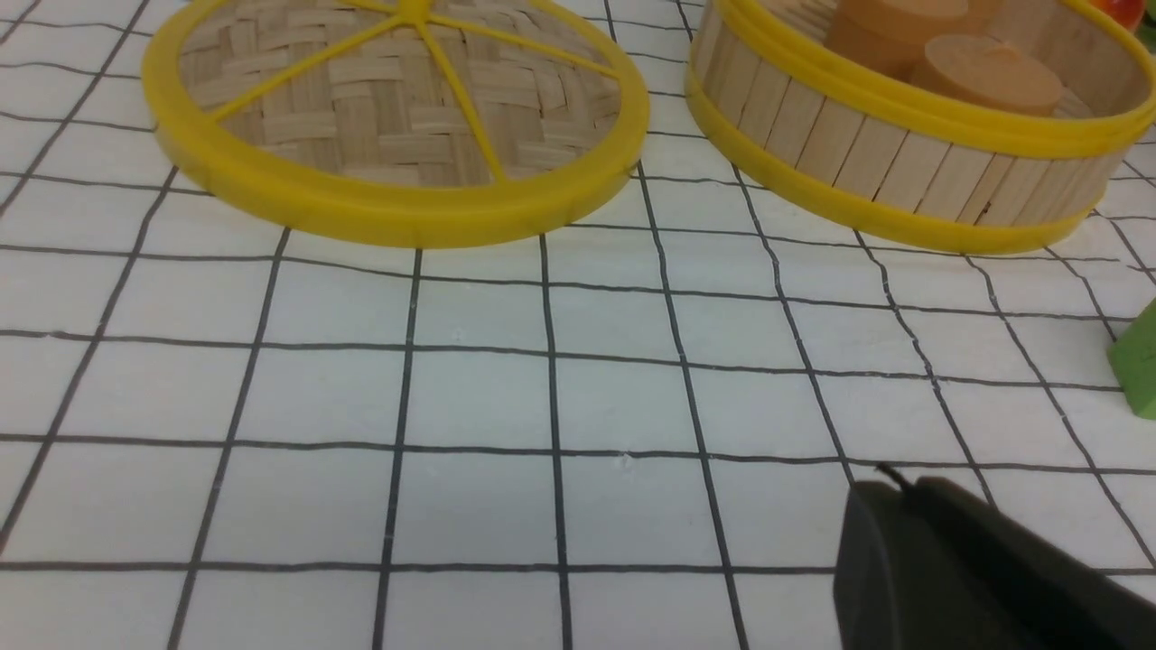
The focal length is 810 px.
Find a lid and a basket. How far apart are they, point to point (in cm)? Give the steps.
Lid: pixel (396, 116), depth ≈ 31.6 cm
Basket: pixel (912, 154), depth ≈ 33.8 cm
Difference in the image plane ≈ 20.8 cm
Depth difference = 33.8 − 31.6 = 2.2 cm
Straight-line distance = √(difference in the image plane² + depth difference²) = √(20.8² + 2.2²) = 20.9 cm
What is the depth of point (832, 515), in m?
0.252
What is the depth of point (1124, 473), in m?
0.287
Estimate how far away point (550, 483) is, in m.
0.241
